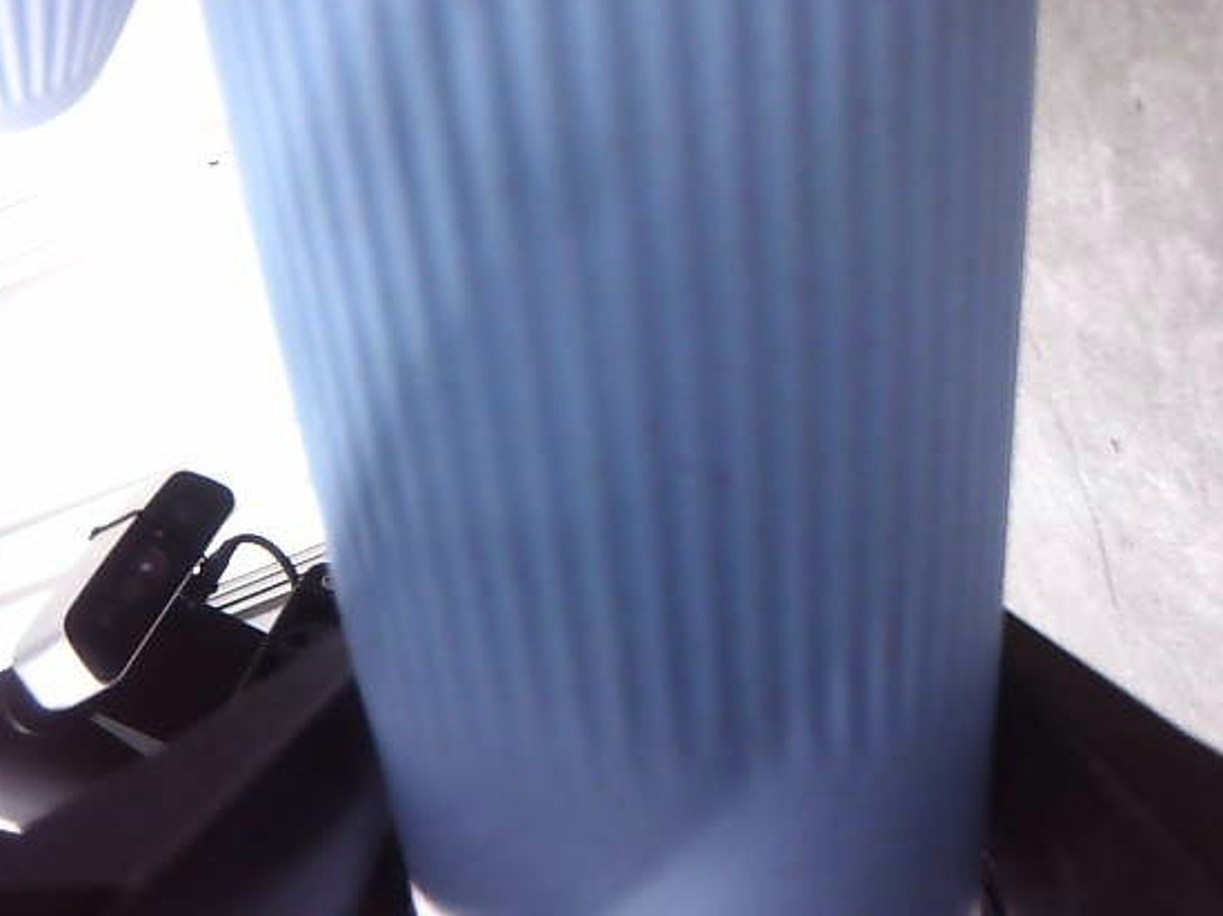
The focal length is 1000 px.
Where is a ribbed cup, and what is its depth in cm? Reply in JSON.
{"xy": [632, 147], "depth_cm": 6.2}
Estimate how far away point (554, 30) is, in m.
0.06
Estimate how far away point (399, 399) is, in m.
0.07
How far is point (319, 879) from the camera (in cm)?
9.5
